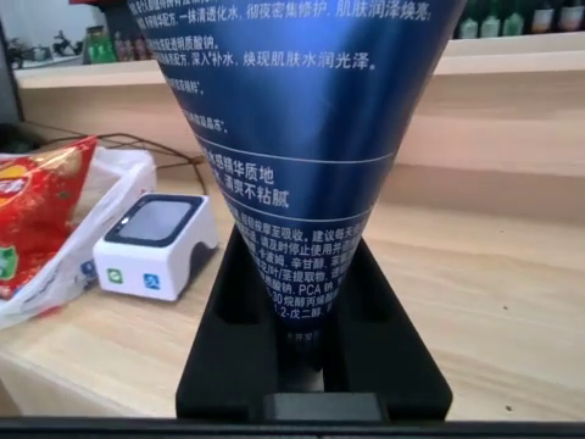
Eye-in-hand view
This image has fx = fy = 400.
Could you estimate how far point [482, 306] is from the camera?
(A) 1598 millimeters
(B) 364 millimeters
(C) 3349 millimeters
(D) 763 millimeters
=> (B) 364 millimeters
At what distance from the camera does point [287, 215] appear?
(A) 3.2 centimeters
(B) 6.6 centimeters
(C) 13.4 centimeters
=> (B) 6.6 centimeters
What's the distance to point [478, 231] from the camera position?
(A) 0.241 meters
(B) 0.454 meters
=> (B) 0.454 meters
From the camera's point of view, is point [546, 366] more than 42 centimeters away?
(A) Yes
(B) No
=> (B) No
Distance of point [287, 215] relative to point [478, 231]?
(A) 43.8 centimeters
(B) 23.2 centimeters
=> (A) 43.8 centimeters
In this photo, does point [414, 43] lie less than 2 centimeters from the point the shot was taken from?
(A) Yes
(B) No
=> (B) No
